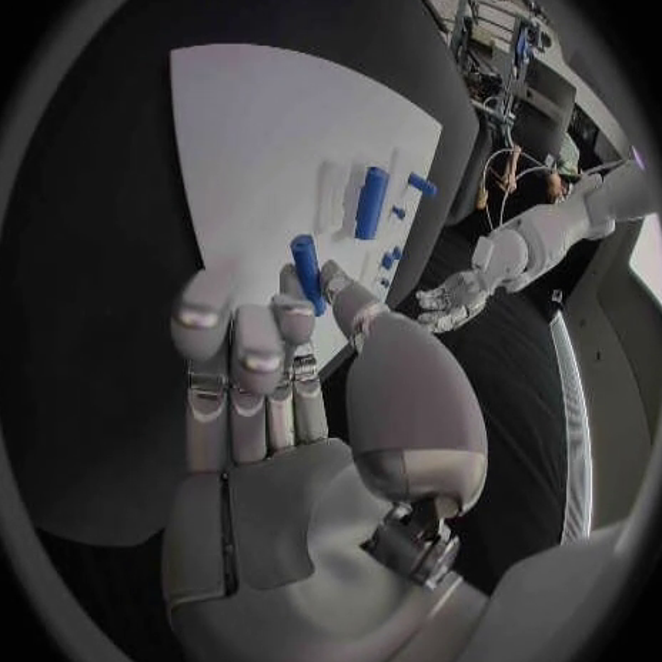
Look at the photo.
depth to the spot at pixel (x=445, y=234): 2.057 meters.
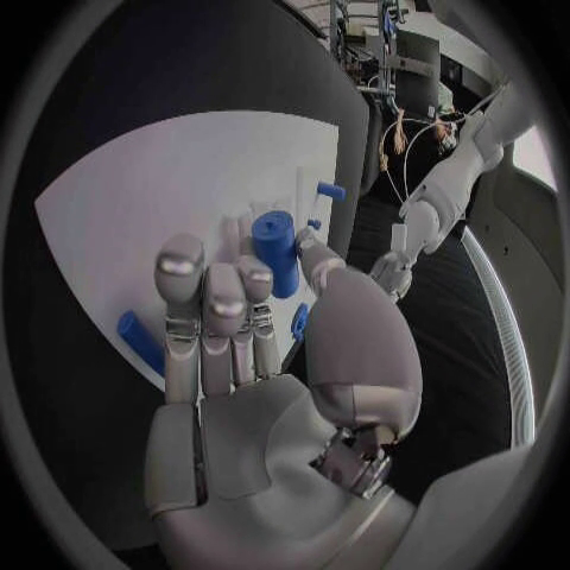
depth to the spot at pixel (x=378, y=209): 1.985 meters.
